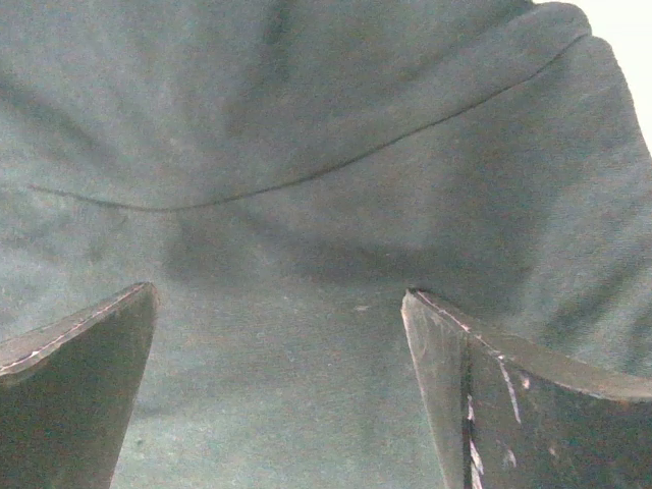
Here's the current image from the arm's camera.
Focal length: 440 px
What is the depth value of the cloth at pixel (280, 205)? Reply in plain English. Looks like 15.5 centimeters.
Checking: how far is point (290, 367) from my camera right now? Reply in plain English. The camera is 17.5 centimeters from point (290, 367).
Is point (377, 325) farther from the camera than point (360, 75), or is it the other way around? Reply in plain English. Point (377, 325) is further.
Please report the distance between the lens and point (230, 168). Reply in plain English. Its depth is about 15.4 centimeters.
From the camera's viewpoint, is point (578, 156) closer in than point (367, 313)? yes
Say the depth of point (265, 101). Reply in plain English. 14.5 centimeters.
